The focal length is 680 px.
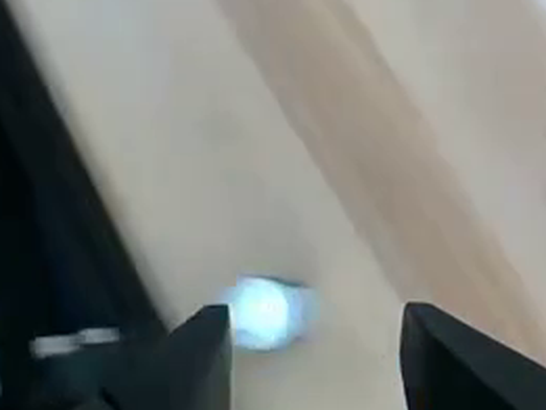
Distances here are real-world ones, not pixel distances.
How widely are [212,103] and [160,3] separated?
0.04 metres

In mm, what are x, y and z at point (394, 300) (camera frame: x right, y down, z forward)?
(35, 28, 196)

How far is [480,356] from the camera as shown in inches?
3.26

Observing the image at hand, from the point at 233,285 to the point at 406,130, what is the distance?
7.0cm

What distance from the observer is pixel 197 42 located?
0.22 metres

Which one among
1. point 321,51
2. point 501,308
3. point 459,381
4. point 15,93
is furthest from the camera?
point 15,93

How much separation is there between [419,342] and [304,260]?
113 mm

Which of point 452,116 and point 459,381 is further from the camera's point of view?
point 452,116

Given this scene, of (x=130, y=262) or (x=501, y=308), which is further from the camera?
(x=130, y=262)

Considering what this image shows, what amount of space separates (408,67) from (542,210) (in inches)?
2.21

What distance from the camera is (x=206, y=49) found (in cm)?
22.2

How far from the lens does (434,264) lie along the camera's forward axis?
19.4 cm

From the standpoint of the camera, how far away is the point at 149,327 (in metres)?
0.21

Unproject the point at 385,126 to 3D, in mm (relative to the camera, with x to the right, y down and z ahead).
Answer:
(33, -23, 203)

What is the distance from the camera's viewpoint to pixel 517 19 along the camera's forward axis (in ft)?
0.64

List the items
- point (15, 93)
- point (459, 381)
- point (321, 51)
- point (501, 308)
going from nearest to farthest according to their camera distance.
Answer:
point (459, 381) → point (501, 308) → point (321, 51) → point (15, 93)

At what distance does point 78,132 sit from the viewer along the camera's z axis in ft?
0.76

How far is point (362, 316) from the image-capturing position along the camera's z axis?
0.650 ft

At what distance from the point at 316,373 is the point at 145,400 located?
0.13 metres

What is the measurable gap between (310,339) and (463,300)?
0.150 feet

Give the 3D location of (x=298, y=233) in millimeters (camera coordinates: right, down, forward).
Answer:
(8, 9, 206)

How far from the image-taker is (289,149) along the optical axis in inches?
8.27

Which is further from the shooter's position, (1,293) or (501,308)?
(1,293)
